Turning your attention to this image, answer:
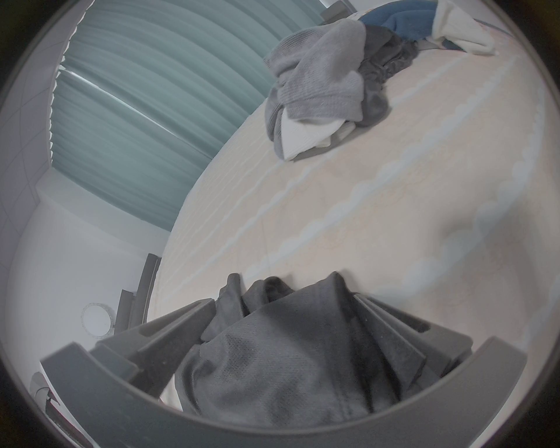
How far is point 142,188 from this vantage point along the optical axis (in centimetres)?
149.0

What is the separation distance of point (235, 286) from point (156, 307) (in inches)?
27.57

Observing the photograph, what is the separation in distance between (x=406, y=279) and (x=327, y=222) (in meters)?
0.08

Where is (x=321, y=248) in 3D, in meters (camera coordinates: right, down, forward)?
(0.035, 0.020, 0.123)

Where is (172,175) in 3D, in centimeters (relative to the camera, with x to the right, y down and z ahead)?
(-122.5, -55.8, 147.0)

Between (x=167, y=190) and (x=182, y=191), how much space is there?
20.7 cm

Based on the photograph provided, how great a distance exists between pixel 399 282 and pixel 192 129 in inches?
65.50

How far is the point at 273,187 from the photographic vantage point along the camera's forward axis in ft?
0.72

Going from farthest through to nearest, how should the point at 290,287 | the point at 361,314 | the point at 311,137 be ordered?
the point at 311,137, the point at 290,287, the point at 361,314

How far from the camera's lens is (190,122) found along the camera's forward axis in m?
1.09

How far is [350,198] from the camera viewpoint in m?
0.12

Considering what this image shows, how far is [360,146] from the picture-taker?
136 mm

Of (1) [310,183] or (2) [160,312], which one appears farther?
(2) [160,312]

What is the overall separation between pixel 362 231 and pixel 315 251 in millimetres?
42

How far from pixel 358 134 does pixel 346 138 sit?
0.01 meters

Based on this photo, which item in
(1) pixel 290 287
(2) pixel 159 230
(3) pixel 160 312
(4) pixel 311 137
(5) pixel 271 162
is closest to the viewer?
(1) pixel 290 287

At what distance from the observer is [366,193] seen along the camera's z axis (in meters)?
0.11

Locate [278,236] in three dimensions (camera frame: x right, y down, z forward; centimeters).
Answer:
(-0.1, 1.4, 16.5)

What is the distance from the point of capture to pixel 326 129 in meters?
0.14

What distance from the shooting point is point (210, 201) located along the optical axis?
1.516 ft

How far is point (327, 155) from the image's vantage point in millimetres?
166

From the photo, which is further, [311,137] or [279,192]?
[279,192]

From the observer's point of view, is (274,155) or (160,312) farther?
(160,312)
